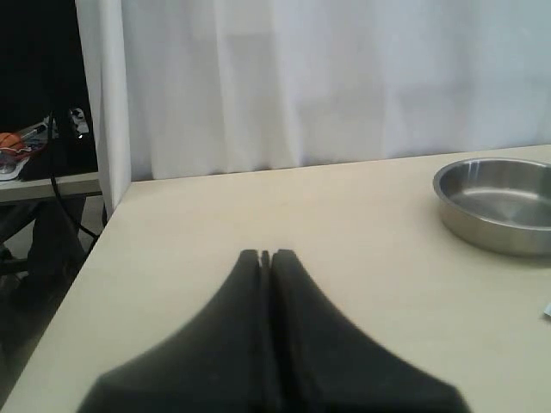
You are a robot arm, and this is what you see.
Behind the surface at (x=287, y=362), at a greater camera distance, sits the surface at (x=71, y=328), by 342 millimetres.
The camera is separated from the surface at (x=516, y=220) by 508 millimetres.
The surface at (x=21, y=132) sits 1023 millimetres from the camera.
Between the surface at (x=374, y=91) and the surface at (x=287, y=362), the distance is 635 millimetres.
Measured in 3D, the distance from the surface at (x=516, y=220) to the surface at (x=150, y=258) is 435 millimetres.
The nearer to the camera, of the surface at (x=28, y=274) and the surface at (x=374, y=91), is the surface at (x=374, y=91).
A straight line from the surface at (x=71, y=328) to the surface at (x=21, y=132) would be 785 millimetres long.
